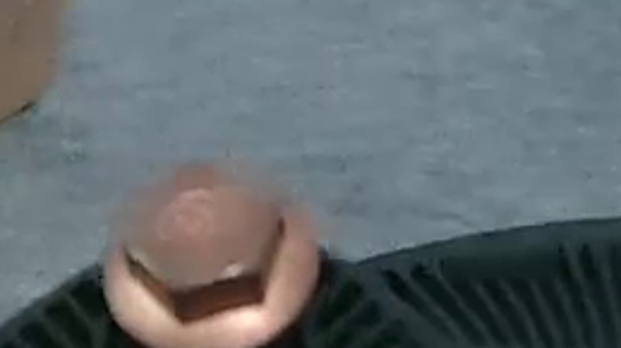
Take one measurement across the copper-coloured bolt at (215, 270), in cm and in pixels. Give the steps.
Real span ≈ 2.1 cm
Edge pixels: (126, 211), (291, 321)
Span in the image = √((291 - 126)² + (321 - 211)²) = 198 px
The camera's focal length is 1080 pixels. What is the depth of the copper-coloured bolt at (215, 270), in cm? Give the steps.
Distance from the camera = focal length × real span / span in the image = 1080 × 2.1 / 198 = 11.5 cm
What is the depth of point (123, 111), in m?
0.431
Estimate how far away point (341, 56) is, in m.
0.504
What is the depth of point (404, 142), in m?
0.462
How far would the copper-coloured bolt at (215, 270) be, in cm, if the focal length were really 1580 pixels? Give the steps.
Distance from the camera = focal length × real span / span in the image = 1580 × 2.1 / 198 = 16.8 cm
